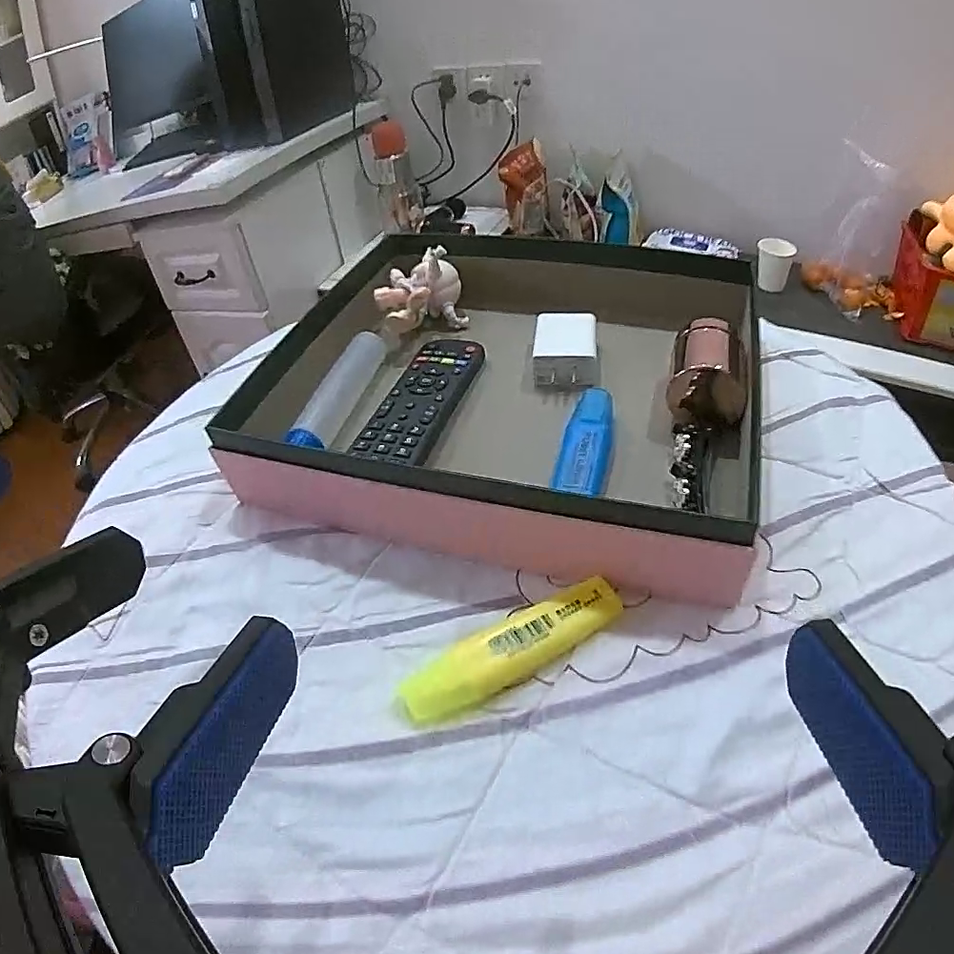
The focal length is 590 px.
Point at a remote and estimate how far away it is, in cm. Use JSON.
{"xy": [402, 431], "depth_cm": 32.2}
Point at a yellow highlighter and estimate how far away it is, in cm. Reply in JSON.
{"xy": [502, 655], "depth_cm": 23.2}
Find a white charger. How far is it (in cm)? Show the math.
Position in the image: (566, 358)
Opposite edges: (533, 350), (598, 350)
Apparent span = 598 - 533 = 65 px
True span ≈ 3.9 cm
Depth = focal length * true span / apparent span = 590 * 3.9 / 65 = 35.4 cm
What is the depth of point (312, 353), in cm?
36.1
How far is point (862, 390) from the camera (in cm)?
35.0
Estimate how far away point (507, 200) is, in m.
1.139
